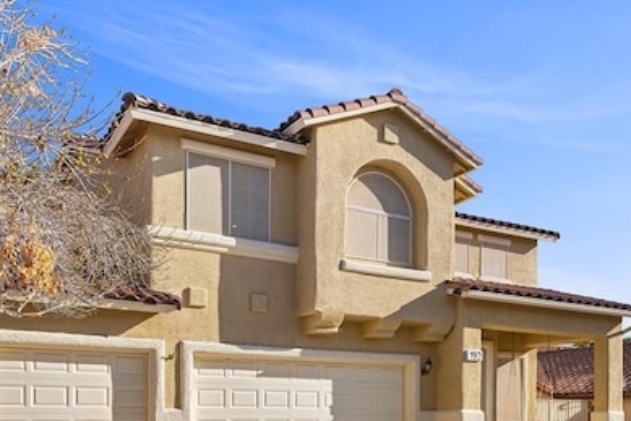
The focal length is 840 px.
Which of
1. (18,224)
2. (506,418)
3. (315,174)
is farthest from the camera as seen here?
(506,418)

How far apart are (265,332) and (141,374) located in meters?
2.68

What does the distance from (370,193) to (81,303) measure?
725cm

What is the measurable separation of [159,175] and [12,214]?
5576 mm

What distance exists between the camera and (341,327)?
17.4m

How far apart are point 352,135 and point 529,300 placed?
18.3 ft

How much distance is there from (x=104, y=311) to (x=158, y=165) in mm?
2902

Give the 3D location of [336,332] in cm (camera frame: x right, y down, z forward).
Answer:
(43, 251, 1718)

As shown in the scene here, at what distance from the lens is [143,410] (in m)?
14.9

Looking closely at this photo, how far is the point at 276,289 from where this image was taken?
1678 cm

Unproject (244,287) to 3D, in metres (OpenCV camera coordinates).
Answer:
(-1.39, 1.50, 16.32)

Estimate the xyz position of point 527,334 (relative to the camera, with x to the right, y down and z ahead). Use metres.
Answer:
(5.54, 3.24, 22.05)

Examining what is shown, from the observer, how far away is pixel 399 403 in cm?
1845

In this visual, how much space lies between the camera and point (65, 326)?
14.1 m

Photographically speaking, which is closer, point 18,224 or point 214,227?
point 18,224

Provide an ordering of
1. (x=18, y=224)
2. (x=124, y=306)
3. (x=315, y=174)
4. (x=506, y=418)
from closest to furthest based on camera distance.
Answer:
(x=18, y=224) → (x=124, y=306) → (x=315, y=174) → (x=506, y=418)

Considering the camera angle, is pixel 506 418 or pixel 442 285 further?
pixel 506 418

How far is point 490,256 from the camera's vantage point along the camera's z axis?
22124mm

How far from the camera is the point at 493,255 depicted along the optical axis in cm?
2219

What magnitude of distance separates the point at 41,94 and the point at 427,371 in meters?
11.3

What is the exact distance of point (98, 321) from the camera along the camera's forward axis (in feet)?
47.4

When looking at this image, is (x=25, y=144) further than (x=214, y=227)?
No

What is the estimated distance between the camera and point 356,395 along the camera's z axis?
58.4ft
